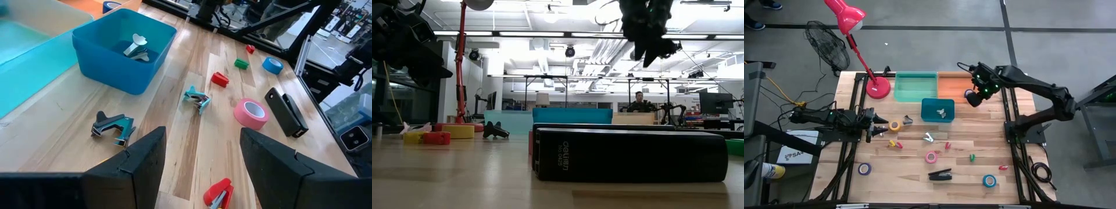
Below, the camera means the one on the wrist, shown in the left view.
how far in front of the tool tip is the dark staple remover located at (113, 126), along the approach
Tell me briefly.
Around 11.8 centimeters forward.
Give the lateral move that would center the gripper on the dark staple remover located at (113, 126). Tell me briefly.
Just about 10.4 centimeters left.
